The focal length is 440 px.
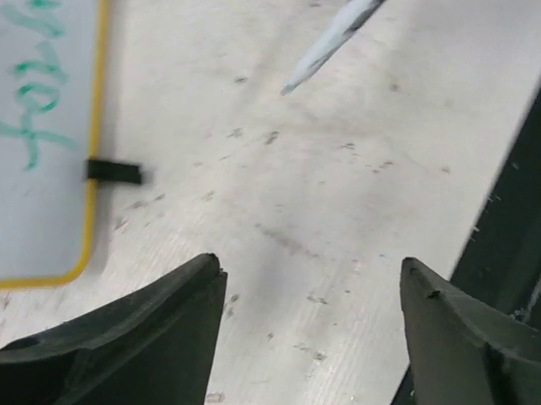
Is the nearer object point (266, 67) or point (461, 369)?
point (461, 369)

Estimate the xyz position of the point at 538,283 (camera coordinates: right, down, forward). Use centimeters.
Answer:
(19.6, 5.9, 29.7)

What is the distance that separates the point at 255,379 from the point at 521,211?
0.733 feet

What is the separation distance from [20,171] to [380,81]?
22.8 centimetres

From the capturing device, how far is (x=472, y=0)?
0.317 metres

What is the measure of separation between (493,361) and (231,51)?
0.282 meters

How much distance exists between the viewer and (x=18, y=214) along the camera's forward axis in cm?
23.6

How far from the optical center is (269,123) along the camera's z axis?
302 millimetres

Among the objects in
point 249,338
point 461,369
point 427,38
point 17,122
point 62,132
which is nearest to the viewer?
point 461,369

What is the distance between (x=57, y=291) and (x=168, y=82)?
0.151m

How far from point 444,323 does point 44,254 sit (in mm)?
223

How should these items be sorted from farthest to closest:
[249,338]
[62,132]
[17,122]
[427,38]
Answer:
1. [427,38]
2. [249,338]
3. [62,132]
4. [17,122]

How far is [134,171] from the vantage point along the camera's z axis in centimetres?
27.4

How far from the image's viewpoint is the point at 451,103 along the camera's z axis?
1.011 feet

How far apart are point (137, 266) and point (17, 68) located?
0.419ft

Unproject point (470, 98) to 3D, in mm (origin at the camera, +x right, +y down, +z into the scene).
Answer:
(148, -77, 309)

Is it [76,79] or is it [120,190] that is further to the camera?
[120,190]

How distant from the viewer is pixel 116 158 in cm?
29.7

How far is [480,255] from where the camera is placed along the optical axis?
29.8 centimetres

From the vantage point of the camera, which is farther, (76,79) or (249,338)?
(249,338)

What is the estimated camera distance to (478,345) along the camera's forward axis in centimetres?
7.0

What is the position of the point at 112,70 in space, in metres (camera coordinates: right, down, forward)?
(-0.102, -0.087, 0.303)

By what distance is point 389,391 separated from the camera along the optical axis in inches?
11.31
